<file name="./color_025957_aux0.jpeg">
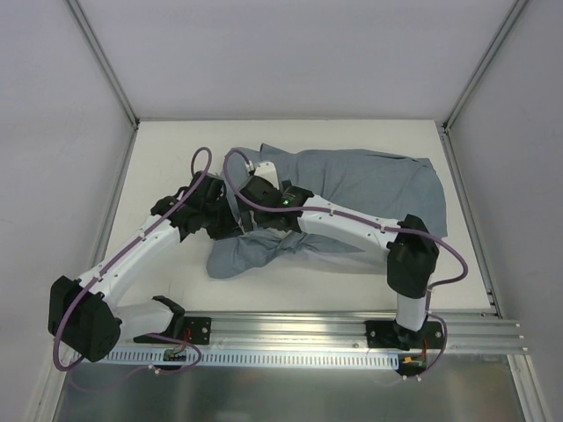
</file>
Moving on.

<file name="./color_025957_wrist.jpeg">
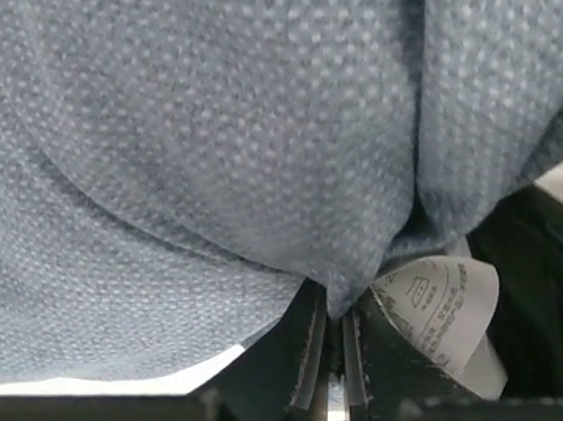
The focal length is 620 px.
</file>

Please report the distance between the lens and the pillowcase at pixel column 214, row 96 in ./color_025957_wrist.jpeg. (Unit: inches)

4.2

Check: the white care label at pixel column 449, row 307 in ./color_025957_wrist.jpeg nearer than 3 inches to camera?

No

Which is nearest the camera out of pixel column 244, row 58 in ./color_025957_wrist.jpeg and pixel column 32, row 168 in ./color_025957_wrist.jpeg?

pixel column 244, row 58 in ./color_025957_wrist.jpeg

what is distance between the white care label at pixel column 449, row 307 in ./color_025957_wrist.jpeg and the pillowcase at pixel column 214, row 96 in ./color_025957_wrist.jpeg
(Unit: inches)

2.3

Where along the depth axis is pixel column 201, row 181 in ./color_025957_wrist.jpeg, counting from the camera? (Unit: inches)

4.7

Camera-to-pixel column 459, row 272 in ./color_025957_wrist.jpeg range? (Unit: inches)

4.6

